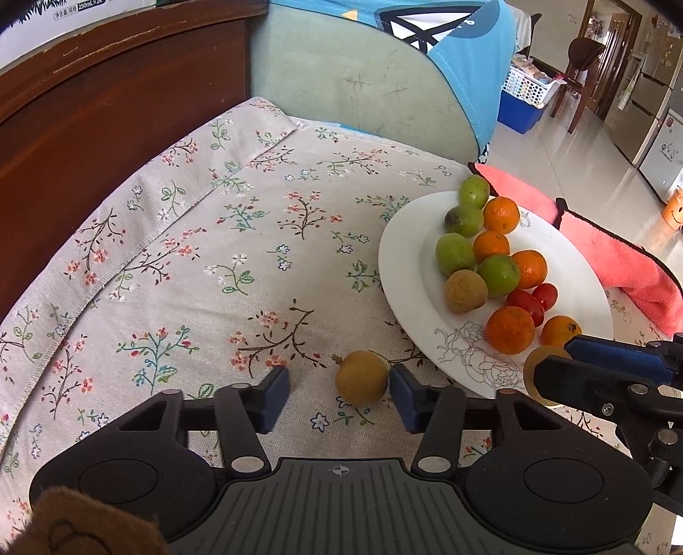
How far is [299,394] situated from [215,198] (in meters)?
0.190

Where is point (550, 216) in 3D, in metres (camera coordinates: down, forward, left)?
(-0.081, 0.270, -0.213)

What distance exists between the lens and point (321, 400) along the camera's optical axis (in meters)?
0.164

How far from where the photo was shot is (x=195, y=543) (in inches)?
1.43

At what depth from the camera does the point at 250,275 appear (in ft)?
0.675

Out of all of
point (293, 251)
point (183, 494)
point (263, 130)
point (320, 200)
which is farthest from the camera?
point (263, 130)

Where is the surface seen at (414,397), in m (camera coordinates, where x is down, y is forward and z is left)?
(0.035, 0.104, -0.025)

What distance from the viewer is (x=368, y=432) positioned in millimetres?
156

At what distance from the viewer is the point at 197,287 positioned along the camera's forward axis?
19.7cm

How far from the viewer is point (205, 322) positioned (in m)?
0.182

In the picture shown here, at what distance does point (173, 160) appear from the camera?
0.769 feet

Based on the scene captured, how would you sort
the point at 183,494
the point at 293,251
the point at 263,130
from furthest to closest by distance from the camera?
the point at 263,130
the point at 293,251
the point at 183,494

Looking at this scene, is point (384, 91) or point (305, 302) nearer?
point (305, 302)

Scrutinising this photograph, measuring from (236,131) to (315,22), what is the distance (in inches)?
6.57

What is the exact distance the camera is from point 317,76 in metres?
0.324

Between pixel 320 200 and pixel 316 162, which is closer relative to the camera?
pixel 320 200

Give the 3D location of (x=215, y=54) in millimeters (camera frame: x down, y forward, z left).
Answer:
(-259, 250, 136)

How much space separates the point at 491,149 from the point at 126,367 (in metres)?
1.411

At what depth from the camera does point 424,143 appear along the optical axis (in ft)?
1.156

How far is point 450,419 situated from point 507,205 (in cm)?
21.8

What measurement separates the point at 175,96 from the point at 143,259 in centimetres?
16.4

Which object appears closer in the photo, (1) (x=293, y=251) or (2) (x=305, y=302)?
(2) (x=305, y=302)

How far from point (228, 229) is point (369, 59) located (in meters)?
0.255
